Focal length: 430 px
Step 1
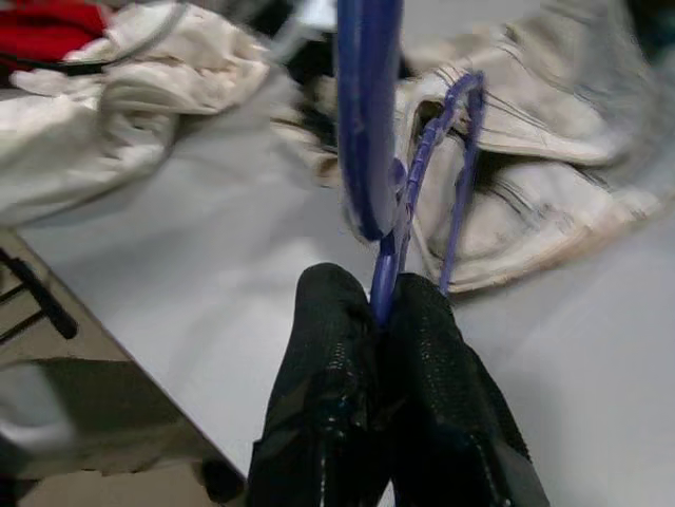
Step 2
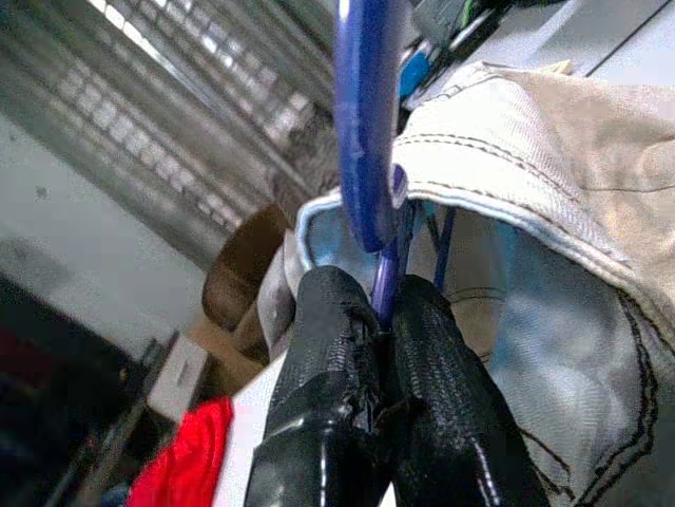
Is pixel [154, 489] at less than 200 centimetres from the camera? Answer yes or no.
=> Yes
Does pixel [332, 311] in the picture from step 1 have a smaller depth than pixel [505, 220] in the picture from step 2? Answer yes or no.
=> Yes
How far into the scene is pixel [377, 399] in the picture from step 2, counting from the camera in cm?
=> Around 6.1 centimetres
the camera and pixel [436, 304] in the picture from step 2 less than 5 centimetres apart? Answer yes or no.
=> No
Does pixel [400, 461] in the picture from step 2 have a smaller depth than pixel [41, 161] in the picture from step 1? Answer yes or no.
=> Yes
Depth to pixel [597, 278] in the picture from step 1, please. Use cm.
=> Around 23.9 centimetres
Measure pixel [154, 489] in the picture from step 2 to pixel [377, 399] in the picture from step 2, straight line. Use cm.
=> Around 78.3 centimetres
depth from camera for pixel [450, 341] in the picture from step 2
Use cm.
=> Around 6.9 centimetres
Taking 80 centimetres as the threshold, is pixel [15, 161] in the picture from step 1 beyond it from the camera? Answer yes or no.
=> No
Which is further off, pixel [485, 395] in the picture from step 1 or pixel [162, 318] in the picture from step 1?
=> Pixel [162, 318] in the picture from step 1
